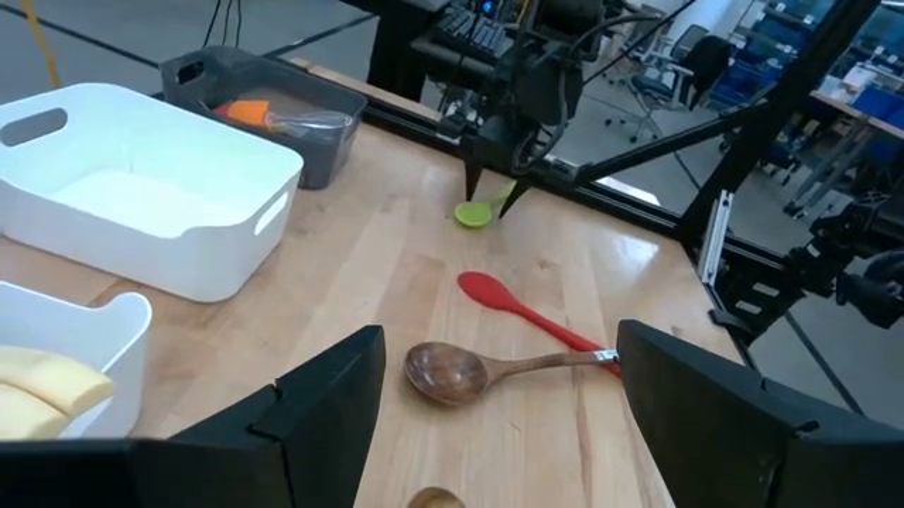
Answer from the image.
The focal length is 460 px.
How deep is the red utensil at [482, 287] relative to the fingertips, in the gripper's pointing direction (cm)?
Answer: Roughly 33.8cm ahead of the tips.
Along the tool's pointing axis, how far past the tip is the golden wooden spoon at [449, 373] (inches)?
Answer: I'd say 7.7in.
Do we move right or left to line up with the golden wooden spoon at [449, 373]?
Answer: Left, judging by the image.
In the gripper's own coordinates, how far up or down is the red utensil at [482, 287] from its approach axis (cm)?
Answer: Move the gripper 13.4cm down.
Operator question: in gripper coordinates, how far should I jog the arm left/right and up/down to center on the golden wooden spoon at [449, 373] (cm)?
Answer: It's 1.5cm to the left and 14.2cm down.
